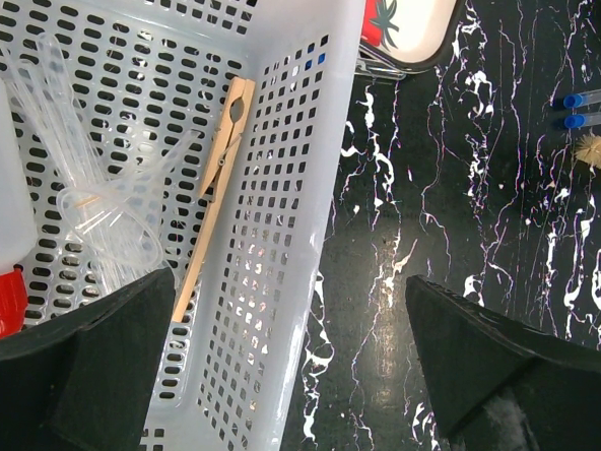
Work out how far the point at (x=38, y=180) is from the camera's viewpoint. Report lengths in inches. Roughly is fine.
~10 inches.
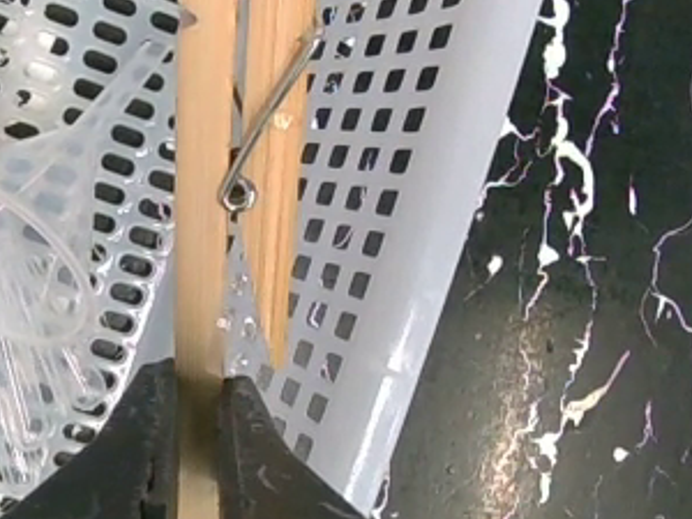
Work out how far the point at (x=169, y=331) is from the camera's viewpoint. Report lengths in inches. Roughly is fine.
~11 inches.
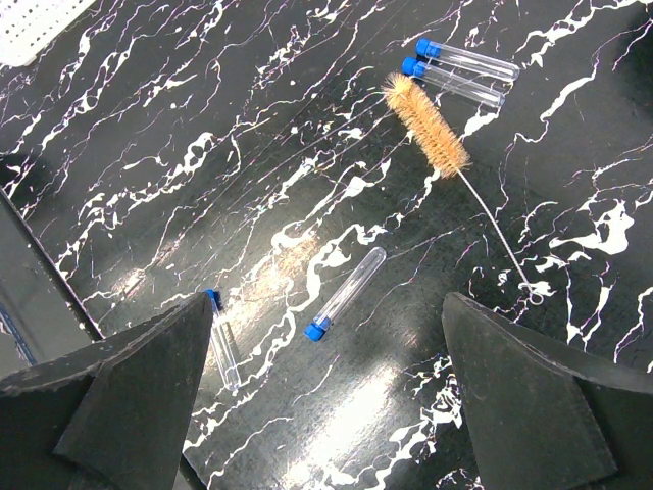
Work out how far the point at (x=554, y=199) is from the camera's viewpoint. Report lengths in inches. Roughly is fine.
~11 inches.
